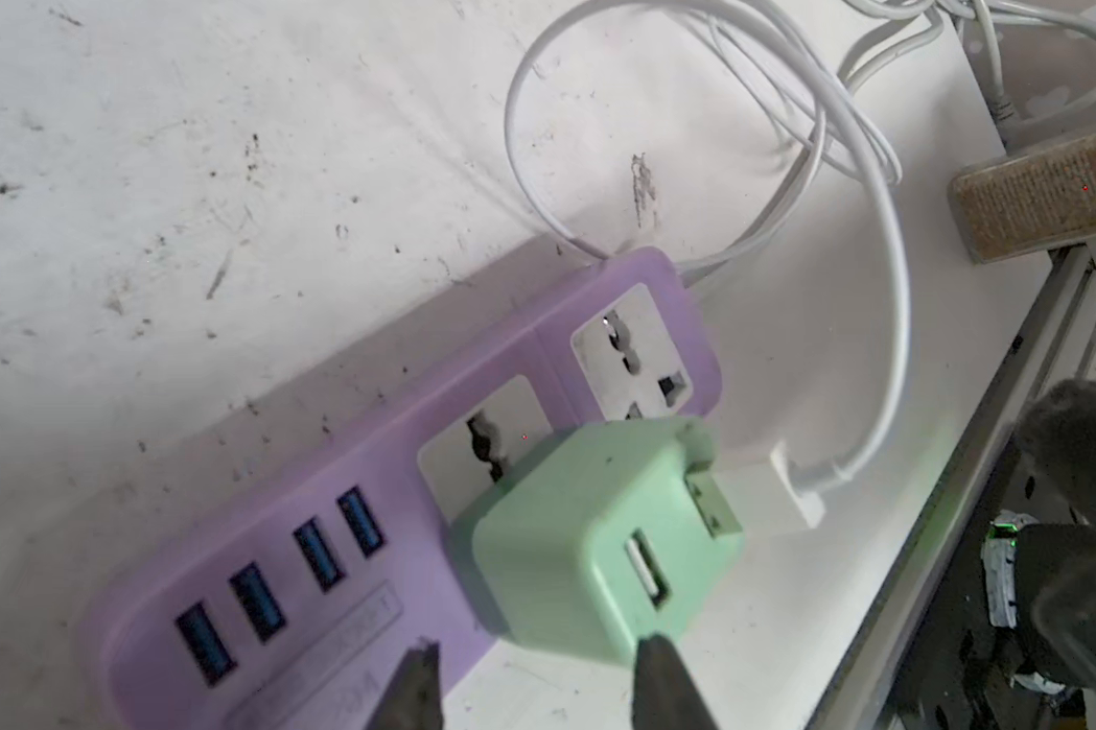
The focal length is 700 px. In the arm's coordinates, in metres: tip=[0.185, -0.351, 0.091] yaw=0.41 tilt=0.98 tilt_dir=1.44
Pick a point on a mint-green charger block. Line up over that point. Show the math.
Mint-green charger block: at (595, 549)
Where the gripper would land: (374, 632)
Offset right in the picture ≈ 0.017 m
Offset up in the picture ≈ 0.013 m
Picture right, in the arm's axes = (cos(yaw), sin(yaw)) = (cos(0.41), sin(0.41)) = (0.917, 0.399)
Picture up, in the arm's axes = (-sin(yaw), cos(yaw)) = (-0.399, 0.917)
Move = offset right * picture right + offset up * picture up = 0.017 * (0.917, 0.399) + 0.013 * (-0.399, 0.917) = (0.010, 0.019) m
Goal = tip + move = (0.185, -0.351) + (0.010, 0.019) = (0.195, -0.332) m
Distance to move = sqrt(0.010^2 + 0.019^2) = 0.021 m
Lined up already (within 0.02 m)? 0.021 >= 0.02, so no
